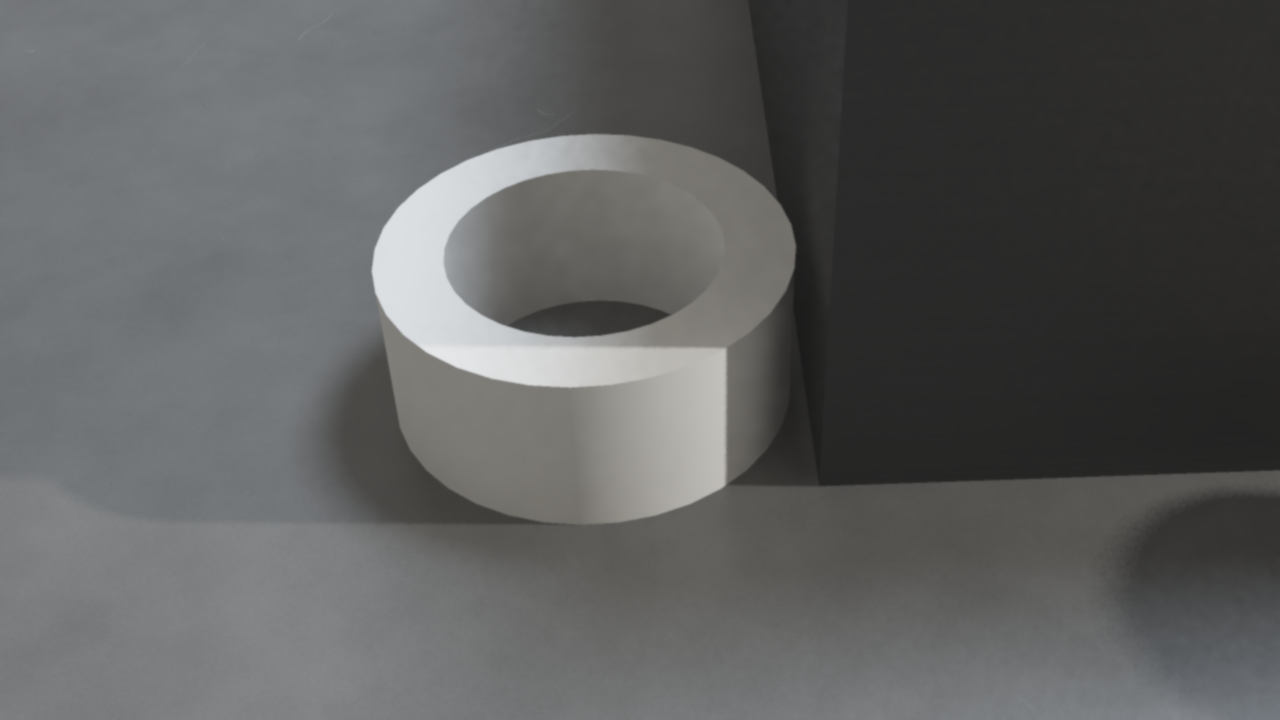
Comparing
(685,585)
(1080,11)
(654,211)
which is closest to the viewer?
(1080,11)

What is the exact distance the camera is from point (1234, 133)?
34.7cm

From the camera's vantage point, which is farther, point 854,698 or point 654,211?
point 654,211

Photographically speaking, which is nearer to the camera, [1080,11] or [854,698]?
[1080,11]

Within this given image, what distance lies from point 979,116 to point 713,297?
90mm

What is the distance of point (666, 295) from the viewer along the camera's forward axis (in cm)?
47.1

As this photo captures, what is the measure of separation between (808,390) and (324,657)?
0.151m

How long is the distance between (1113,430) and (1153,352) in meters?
0.027

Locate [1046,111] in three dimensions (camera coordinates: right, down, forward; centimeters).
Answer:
(8.9, -5.5, 34.2)

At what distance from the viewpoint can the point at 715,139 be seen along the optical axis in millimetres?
549

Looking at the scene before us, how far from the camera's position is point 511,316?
18.59 inches

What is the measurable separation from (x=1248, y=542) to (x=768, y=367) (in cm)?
12.9

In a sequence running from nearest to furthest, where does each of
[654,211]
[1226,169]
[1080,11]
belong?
[1080,11], [1226,169], [654,211]

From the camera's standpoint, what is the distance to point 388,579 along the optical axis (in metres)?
0.396

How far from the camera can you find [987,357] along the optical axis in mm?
388

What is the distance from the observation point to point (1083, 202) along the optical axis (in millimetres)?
358

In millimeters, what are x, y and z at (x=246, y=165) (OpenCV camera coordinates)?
(-138, -68, 546)

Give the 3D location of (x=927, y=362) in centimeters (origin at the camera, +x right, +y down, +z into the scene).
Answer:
(7.2, 0.1, 38.9)

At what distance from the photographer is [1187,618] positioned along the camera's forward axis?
0.378 meters

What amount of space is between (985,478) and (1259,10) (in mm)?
142

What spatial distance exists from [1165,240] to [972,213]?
0.155ft

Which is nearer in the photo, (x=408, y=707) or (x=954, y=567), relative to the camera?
(x=408, y=707)

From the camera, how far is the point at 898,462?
41.1 centimetres
